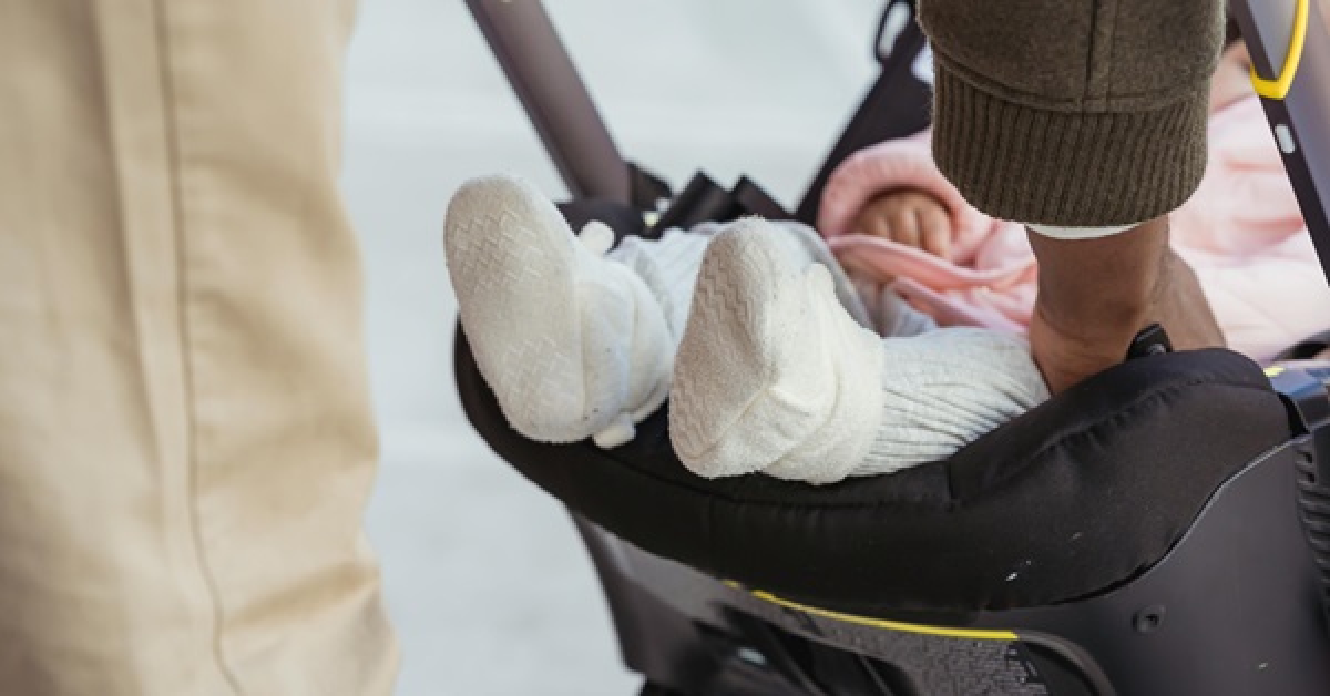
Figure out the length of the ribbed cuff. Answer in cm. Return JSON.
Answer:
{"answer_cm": 9.5}
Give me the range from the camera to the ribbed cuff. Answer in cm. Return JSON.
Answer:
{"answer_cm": 100.1}
